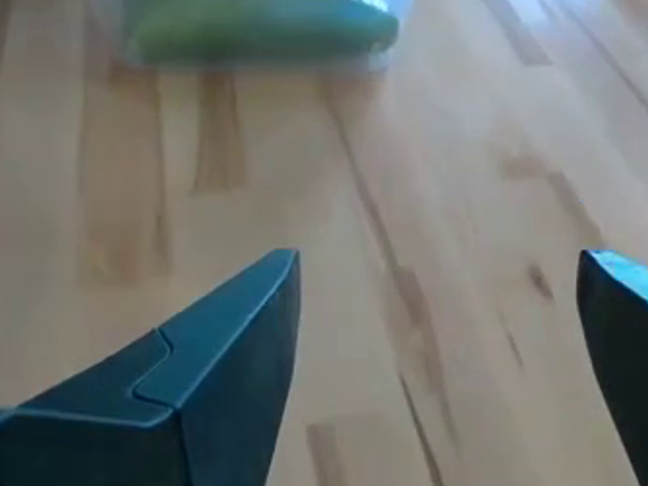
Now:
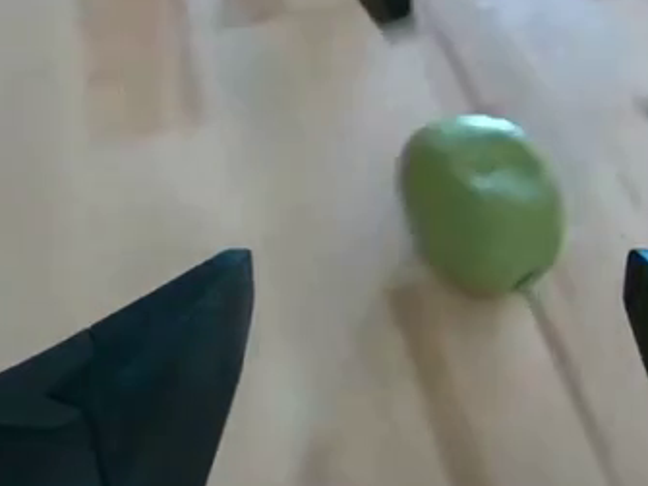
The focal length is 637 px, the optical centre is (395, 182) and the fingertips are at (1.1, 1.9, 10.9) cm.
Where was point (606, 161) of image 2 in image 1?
[496, 322]
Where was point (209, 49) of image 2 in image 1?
[181, 211]
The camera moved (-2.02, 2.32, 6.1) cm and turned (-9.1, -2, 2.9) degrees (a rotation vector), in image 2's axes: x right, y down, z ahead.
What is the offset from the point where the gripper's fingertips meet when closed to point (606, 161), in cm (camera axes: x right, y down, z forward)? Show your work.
Same point in image 1: (496, 322)
Lens distortion: small
Corrected for the turn = (496, 322) rotated by (9.1, 2, -2.9) degrees = (521, 214)
Disparity in x = 521 − 606 = -85 px
Pixels from centre = 521 − 395 = 126 px
Depth = (focal length × move right − pixels from centre × move ahead) / disparity = (637 × (-2.02) − 126 × 6.1) / (-85) = (-1286.74 − 768.6) / (-85) = -2055.34 / (-85) = 24.2 cm
Right of the camera = (x − centre x) × depth / focal length = (606 − 395) × 24.2 / 637 = 8.0 cm
Down from the camera = (y − centre y) × depth / focal length = (161 − 182) × 24.2 / 637 = -0.8 cm
Offset = (right, down, depth) − fingertips = (8.0, -0.8, 24.2) − (1.1, 1.9, 10.9) = (6.9, -2.7, 13.3) cm
Is that point where the fingertips would close? no
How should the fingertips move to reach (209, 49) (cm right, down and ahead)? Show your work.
Same point in image 1: (181, 211)
Lens distortion: small
Corrected for the turn = (181, 211) rotated by (9.1, 2, -2.9) degrees = (204, 120)
Disparity in y = 120 − 49 = 71 px
Pixels from centre = 120 − 182 = -62 px
Depth = (focal length × move down − pixels from centre × move ahead) / disparity = (637 × 2.32 − (-62) × 6.1) / 71 = (1477.84 − (-378.2)) / 71 = 1856.04 / 71 = 26.1 cm
Right of the camera = (x − centre x) × depth / focal length = (209 − 395) × 26.1 / 637 = -7.6 cm
Down from the camera = (y − centre y) × depth / focal length = (49 − 182) × 26.1 / 637 = -5.4 cm
Offset = (right, down, depth) − fingertips = (-7.6, -5.4, 26.1) − (1.1, 1.9, 10.9) = (-8.7, -7.3, 15.2) cm
Is that point where the fingertips would close? no
